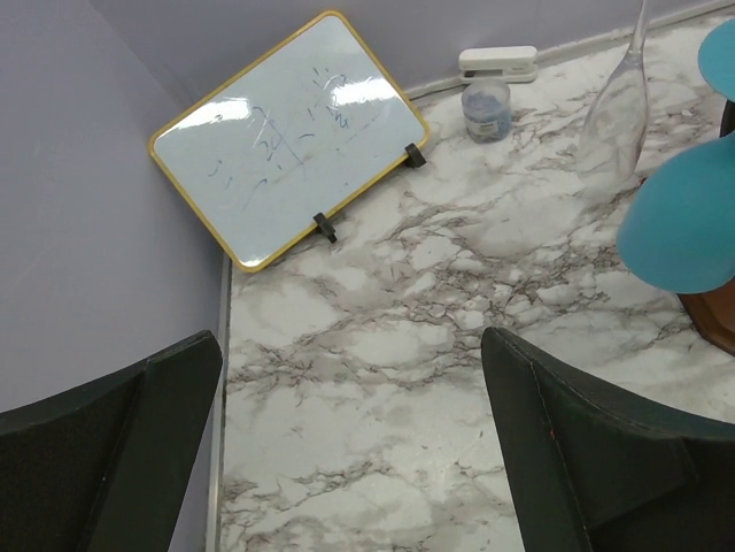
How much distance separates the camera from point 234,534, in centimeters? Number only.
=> 44.3
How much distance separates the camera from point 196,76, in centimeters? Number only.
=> 62.1
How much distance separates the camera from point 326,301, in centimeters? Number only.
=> 53.8
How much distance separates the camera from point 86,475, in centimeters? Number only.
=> 7.9
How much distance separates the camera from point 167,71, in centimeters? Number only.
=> 60.7
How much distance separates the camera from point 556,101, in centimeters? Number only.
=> 58.4
